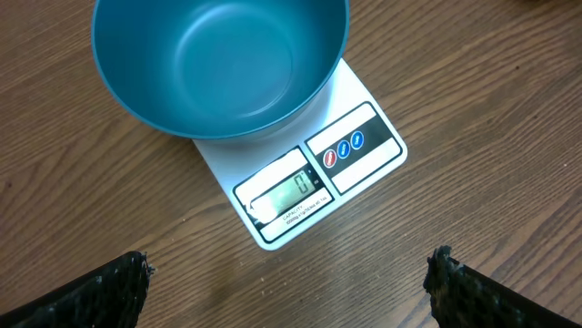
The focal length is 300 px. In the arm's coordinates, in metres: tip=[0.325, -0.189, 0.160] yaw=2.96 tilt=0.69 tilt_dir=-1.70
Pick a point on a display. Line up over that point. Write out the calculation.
Display: pixel (296, 188)
Going straight down, the gripper lands at: (298, 249)
Error right in the image ≈ -0.002 m
Error up in the image ≈ 0.049 m
Image right, in the arm's axes = (cos(yaw), sin(yaw)) = (cos(2.96), sin(2.96)) = (-0.984, 0.181)
Image up, in the arm's axes = (-sin(yaw), cos(yaw)) = (-0.181, -0.984)
Move = error right · image right + error up · image up = -0.002 · (-0.984, 0.181) + 0.049 · (-0.181, -0.984) = (-0.007, -0.049) m
Target = tip + move = (0.325, -0.189) + (-0.007, -0.049) = (0.318, -0.238) m
Length of the move = √((-0.007)² + (-0.049)²) = 0.049 m
Lined up to begin with (within 0.02 m)? 0.049 ≥ 0.02, so no
